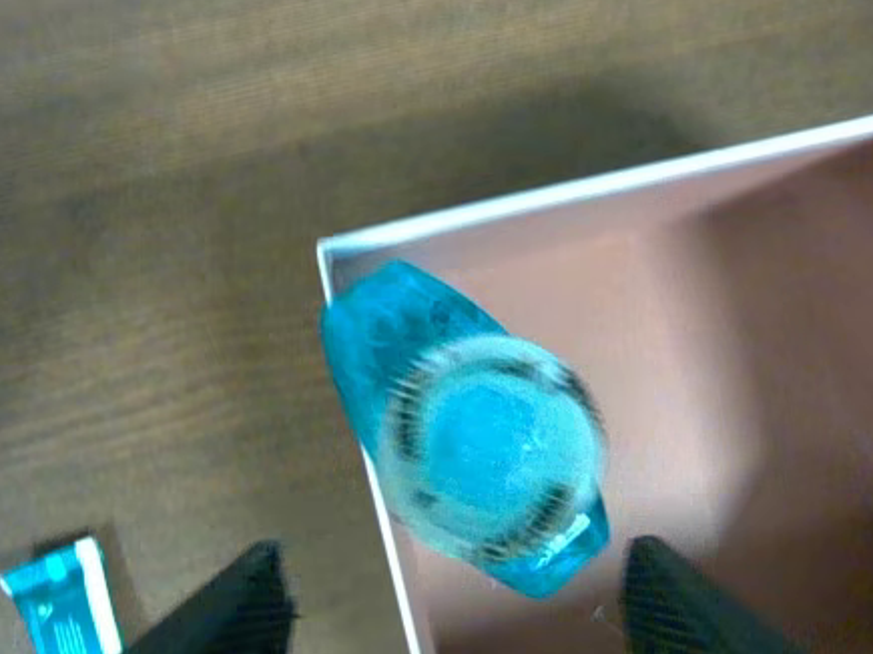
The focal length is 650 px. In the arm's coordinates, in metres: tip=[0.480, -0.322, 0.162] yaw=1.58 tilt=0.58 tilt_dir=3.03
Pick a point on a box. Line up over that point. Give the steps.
Box: at (763, 281)
Spot straight below the gripper: (427, 477)
Error right in the image ≈ 0.141 m
Error up in the image ≈ 0.083 m
Image right, in the arm's axes = (cos(yaw), sin(yaw)) = (cos(1.58), sin(1.58)) = (-0.009, 1.000)
Image up, in the arm's axes = (-sin(yaw), cos(yaw)) = (-1.000, -0.009)
Move = error right × image right + error up × image up = 0.141 × (-0.009, 1.000) + 0.083 × (-1.000, -0.009) = (-0.084, 0.140) m
New position = tip + move = (0.480, -0.322) + (-0.084, 0.140) = (0.396, -0.182) m
Length of the move = √((-0.084)² + 0.140²) = 0.163 m
Lined up before the move (within 0.02 m)? 0.163 ≥ 0.02, so no
